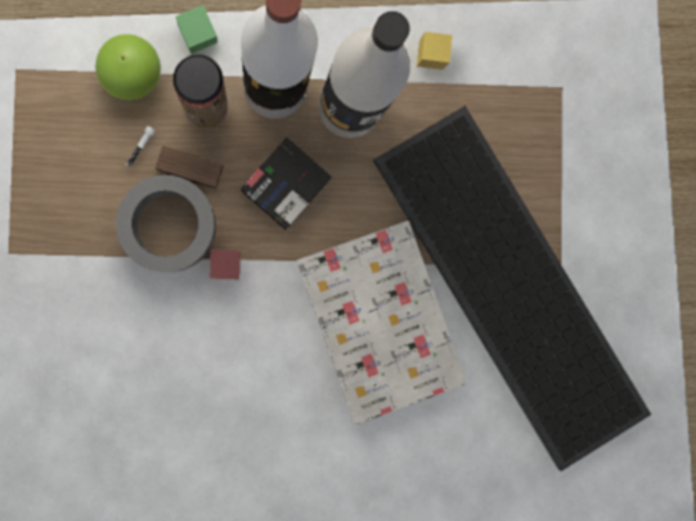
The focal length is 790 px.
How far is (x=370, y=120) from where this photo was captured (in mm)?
862

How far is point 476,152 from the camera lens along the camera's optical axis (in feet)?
3.138

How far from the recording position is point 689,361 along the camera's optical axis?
6.369ft

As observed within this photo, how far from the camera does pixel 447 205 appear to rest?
95.3 cm

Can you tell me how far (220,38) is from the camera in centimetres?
94.1

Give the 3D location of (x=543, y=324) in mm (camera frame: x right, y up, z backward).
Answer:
(231, -75, -961)

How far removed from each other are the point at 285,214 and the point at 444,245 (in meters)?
0.193

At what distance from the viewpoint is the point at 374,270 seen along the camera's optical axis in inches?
36.60

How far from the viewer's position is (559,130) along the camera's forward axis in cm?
98.7

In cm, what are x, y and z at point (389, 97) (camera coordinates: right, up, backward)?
(4.0, 15.9, -77.0)

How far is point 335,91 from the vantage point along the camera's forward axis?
0.800 m

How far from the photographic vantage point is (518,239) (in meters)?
0.960

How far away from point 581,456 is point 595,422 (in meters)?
0.044

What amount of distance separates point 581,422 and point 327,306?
1.095ft

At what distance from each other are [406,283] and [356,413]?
162mm

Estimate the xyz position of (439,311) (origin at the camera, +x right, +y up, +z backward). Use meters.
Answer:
(0.106, -0.060, -0.938)
